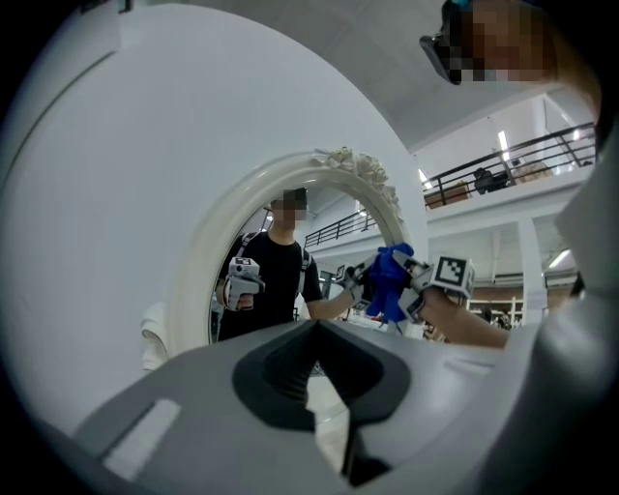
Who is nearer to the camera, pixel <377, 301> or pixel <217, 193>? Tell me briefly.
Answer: Pixel <217, 193>.
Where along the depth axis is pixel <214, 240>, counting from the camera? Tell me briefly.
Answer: Roughly 16.2 cm from the viewpoint.
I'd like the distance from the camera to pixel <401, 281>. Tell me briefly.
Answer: Estimated at 31.4 cm.
